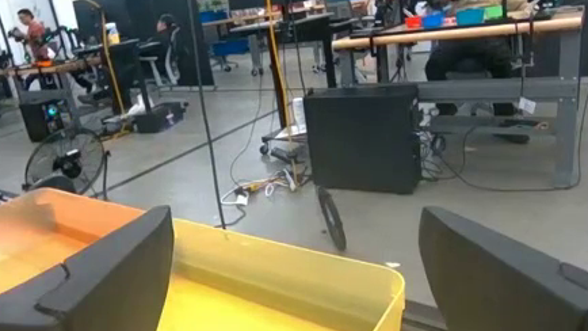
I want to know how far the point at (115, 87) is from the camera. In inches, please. Maybe 192.4 inches.
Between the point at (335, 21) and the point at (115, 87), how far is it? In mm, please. approx 2934 millimeters
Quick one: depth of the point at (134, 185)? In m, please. The camera is 3.281 meters from the point at (134, 185).
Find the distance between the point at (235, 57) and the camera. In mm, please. Estimated at 7245 millimeters.
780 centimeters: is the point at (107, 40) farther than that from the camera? no
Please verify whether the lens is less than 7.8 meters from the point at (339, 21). yes
